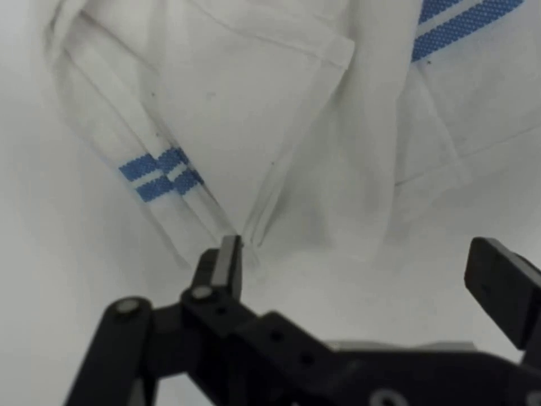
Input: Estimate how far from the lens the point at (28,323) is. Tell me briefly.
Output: 28.6 cm or so.
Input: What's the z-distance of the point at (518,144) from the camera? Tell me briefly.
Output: About 20.8 cm.
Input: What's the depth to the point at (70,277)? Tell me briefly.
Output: Close to 26.6 cm.
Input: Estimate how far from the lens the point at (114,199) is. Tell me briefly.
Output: Depth: 23.9 cm.
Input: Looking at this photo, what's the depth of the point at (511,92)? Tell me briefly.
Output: The point at (511,92) sits about 19.6 cm away.
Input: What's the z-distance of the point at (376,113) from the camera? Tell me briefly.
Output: I'd say 19.0 cm.
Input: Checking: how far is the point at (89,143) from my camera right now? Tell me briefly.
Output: Looks like 22.4 cm.
